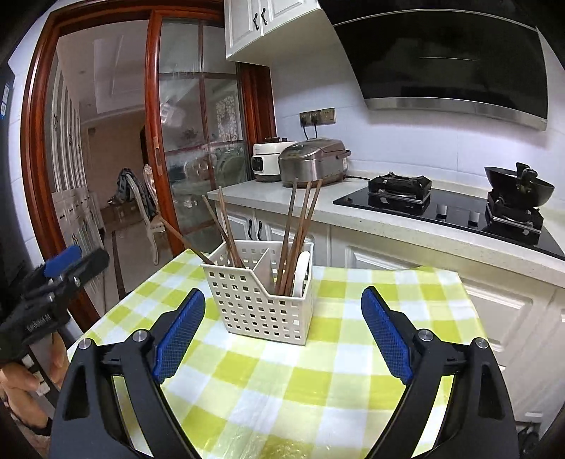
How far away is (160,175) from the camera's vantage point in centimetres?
104.3

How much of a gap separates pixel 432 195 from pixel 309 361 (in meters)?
0.742

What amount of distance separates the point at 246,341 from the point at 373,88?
3.410 feet

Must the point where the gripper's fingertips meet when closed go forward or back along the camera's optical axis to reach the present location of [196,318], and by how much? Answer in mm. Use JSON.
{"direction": "back", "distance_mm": 25}

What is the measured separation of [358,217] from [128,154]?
5547 millimetres

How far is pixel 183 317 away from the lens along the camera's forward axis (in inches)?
3.55

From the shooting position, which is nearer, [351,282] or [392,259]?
[351,282]

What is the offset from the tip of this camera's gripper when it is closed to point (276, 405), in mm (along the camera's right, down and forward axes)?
(-11, 189, 92)

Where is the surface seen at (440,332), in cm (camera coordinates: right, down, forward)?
(27.1, 17.3, 27.8)

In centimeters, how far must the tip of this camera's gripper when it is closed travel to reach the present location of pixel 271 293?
23.9

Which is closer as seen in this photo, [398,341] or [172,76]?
[398,341]

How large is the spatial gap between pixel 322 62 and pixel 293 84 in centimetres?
26.5

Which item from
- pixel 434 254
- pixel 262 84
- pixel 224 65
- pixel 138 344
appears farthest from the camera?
pixel 262 84

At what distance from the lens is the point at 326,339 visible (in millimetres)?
323

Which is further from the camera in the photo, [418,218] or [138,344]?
[418,218]

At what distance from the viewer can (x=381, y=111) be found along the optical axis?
88.8cm

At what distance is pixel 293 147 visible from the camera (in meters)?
0.946

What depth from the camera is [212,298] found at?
1.465ft

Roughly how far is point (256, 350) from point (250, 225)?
0.713 metres

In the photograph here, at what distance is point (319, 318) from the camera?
1.216 feet

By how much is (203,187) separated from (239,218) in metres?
0.461

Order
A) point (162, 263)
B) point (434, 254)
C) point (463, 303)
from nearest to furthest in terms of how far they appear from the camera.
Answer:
point (463, 303) → point (434, 254) → point (162, 263)

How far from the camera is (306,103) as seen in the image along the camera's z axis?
46.50 inches

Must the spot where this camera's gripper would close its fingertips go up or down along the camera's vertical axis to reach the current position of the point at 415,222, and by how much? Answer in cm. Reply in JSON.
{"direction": "up", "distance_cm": 6.4}

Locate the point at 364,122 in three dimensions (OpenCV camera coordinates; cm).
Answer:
(42.2, -58.2, 98.3)

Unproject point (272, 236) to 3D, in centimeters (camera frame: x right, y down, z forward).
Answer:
(-5.0, 1.2, 90.8)

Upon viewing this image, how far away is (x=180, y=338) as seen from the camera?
8.5cm
